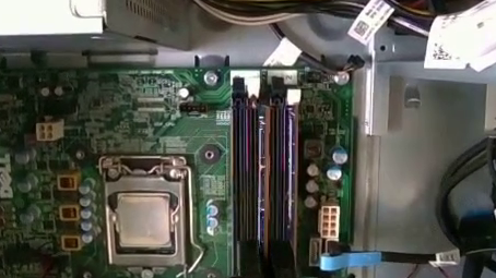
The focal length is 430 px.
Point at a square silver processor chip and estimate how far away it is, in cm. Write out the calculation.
Pixel: (143, 214)
Edge pixels: (143, 193), (144, 248)
Apparent size = √((144 − 143)² + (248 − 193)²) = 55 px
Real size ≈ 3.3 cm
Distance = focal length × real size / apparent size = 430 × 3.3 / 55 = 25.8 cm
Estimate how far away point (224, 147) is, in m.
0.25
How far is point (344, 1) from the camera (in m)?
0.23
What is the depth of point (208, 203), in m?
0.25
